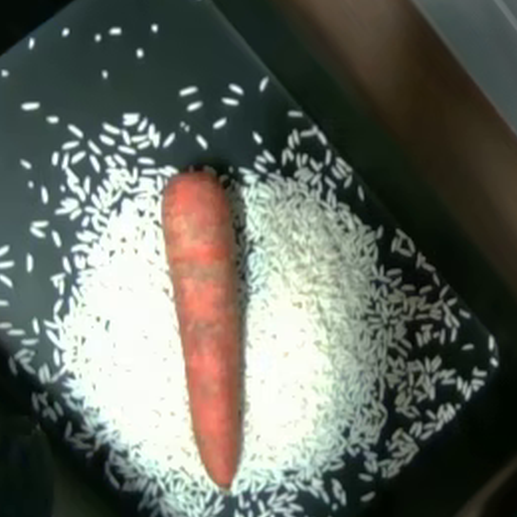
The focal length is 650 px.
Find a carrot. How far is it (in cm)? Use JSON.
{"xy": [195, 207], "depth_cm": 25.3}
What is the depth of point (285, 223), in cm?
28.5
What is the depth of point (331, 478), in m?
0.290
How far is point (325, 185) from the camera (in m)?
0.289
